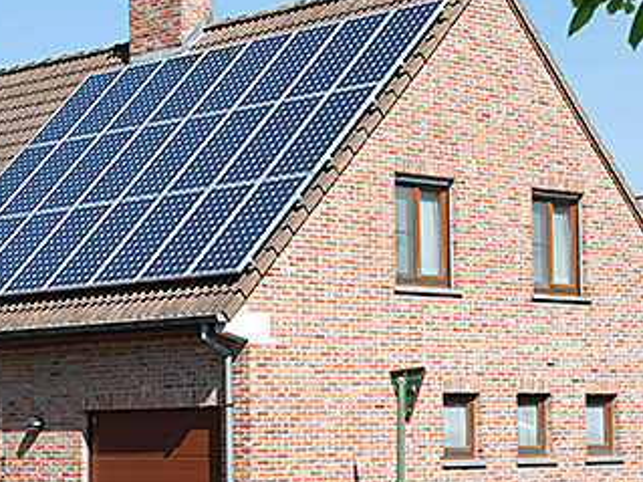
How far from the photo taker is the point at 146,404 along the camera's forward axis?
17.6 meters

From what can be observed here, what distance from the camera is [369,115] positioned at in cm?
1838

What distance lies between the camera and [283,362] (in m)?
17.1

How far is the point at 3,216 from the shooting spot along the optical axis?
69.0ft

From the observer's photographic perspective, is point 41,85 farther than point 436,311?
Yes

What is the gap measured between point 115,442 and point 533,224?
21.2 feet

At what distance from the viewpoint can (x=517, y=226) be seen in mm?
20333

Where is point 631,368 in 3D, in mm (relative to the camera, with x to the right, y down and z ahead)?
(4337, 1776, 21568)

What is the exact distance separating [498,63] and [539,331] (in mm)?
3579

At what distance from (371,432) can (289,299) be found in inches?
79.9

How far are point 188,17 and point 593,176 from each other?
6.58 m

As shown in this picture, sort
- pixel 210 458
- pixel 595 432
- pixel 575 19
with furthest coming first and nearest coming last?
pixel 595 432 > pixel 210 458 > pixel 575 19

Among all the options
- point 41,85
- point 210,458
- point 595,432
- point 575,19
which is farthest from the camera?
point 41,85

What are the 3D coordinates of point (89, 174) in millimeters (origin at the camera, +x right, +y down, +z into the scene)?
(-3128, -898, 20731)

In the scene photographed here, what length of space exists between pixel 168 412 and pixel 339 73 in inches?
192

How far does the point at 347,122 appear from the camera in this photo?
1822 centimetres

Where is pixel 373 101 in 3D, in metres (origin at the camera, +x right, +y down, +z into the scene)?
(0.63, -1.67, 18.53)

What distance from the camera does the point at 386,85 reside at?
61.7 ft

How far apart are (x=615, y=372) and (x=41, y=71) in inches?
421

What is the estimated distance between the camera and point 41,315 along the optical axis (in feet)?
60.0

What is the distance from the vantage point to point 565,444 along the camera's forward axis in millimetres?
20373

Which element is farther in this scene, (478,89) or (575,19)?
(478,89)

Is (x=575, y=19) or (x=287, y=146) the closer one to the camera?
(x=575, y=19)
